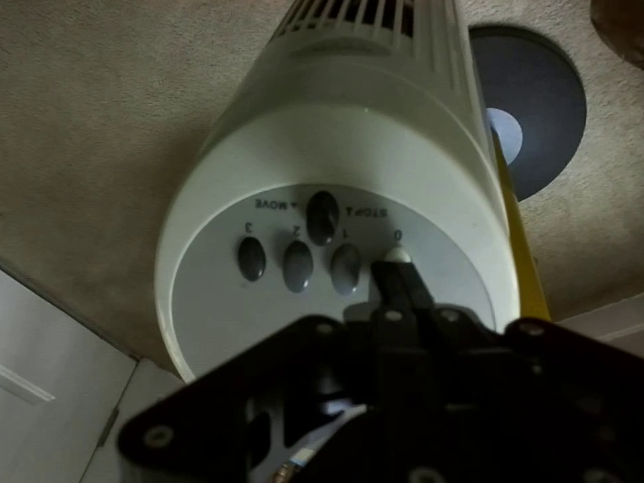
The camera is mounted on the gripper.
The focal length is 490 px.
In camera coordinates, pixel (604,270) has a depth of 106.3 centimeters.
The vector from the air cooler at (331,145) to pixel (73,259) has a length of 129.4 centimeters.
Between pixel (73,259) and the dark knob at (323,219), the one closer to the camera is the dark knob at (323,219).
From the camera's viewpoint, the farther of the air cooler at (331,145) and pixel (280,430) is the air cooler at (331,145).
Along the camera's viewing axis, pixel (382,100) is 16.3 centimeters out.
